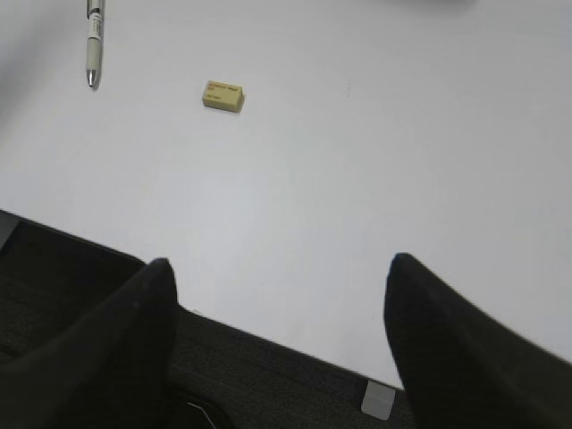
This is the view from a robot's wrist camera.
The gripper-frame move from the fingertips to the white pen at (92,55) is 0.168 m to the left, 0.024 m up and 0.327 m forward.
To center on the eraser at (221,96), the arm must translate left.
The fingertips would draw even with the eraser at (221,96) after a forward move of 0.285 m.
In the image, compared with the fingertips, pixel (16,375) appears lower.
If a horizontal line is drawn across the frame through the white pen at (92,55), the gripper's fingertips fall below it.
